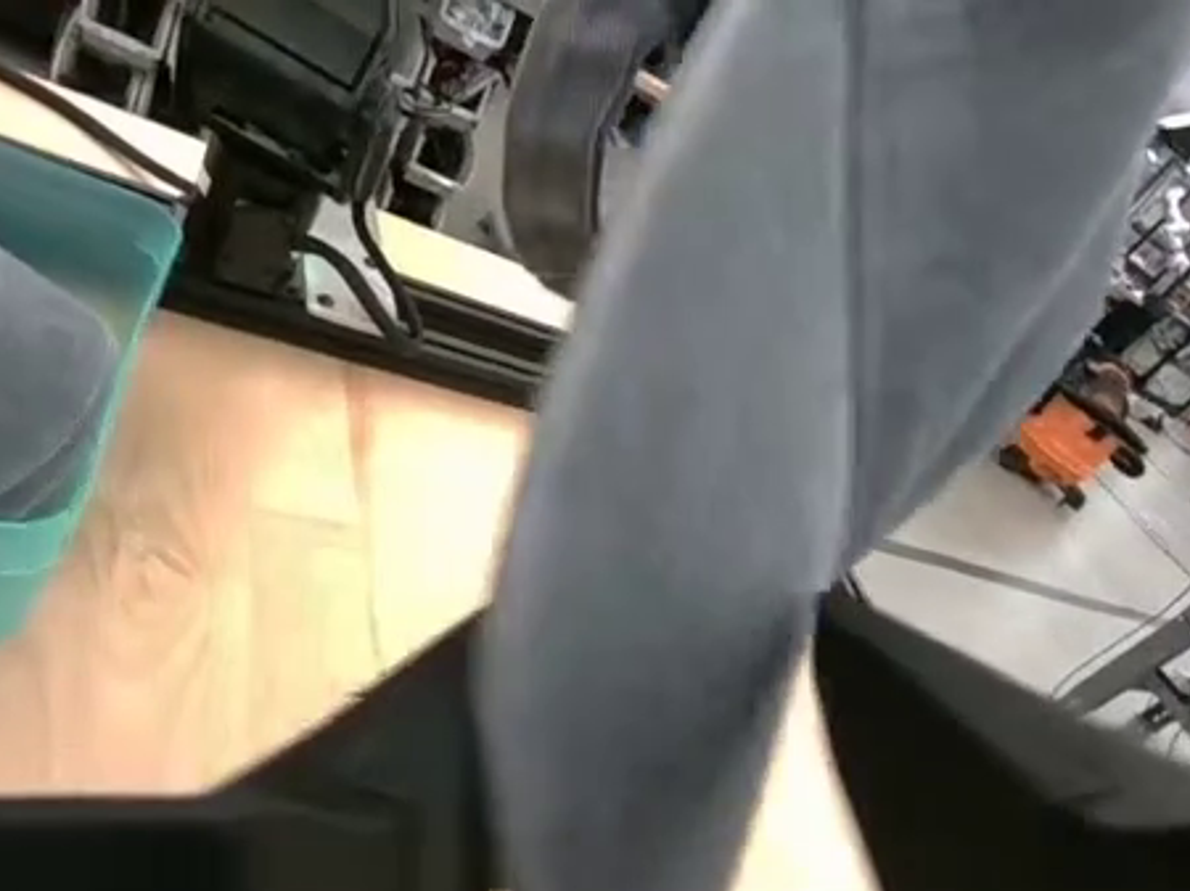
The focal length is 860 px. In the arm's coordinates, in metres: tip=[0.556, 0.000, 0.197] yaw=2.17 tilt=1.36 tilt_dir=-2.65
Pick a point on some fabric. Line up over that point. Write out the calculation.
Fabric: pixel (836, 308)
Spot straight below the gripper: (662, 626)
Offset right in the picture ≈ -0.008 m, ignoring height (the point only appears right of the landing spot because of the viewpoint)
Offset up in the picture ≈ -0.003 m
Picture right, in the arm's axes = (cos(yaw), sin(yaw)) = (cos(2.17), sin(2.17)) = (-0.564, 0.826)
Picture up, in the arm's axes = (-sin(yaw), cos(yaw)) = (-0.826, -0.564)
Move = offset right × picture right + offset up × picture up = -0.008 × (-0.564, 0.826) + (-0.003) × (-0.826, -0.564) = (0.007, -0.005) m
Goal = tip + move = (0.556, 0.000) + (0.007, -0.005) = (0.563, -0.005) m
Length of the move = √(0.007² + (-0.005)²) = 0.009 m
Lined up to begin with (within 0.02 m)? 0.009 < 0.02, so yes
